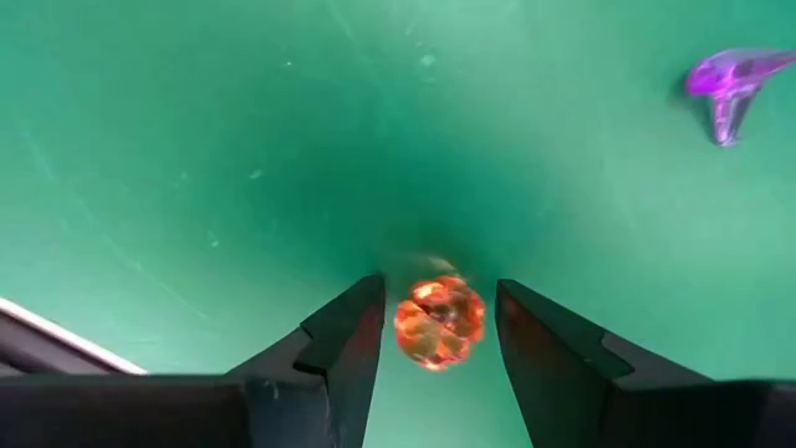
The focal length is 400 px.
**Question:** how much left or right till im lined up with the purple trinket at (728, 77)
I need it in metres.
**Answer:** 0.06m to the right

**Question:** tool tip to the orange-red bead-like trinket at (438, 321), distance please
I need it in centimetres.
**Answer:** 1cm

